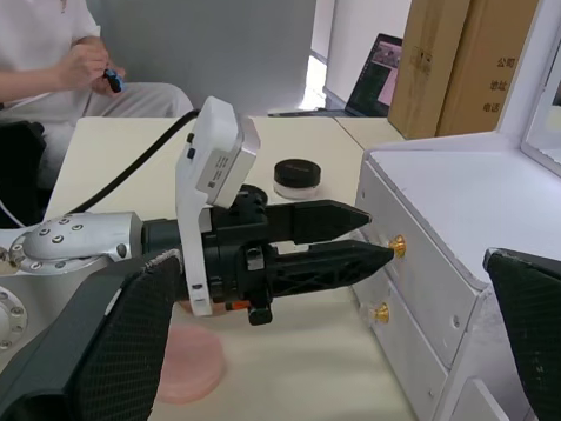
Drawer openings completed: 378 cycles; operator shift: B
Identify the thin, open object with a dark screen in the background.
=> It is a laptop.
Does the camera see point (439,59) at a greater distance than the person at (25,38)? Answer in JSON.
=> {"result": false}
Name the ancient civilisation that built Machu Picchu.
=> Machu Picchu was built by the Inca civilisation.
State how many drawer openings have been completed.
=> 378 drawer-opening cycles have been completed.
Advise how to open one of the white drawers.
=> Grip its knob and pull gently.
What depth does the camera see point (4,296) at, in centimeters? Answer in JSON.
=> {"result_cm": 23.5}
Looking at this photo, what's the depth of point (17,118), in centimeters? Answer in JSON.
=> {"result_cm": 106.1}
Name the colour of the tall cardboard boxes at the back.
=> Brown.
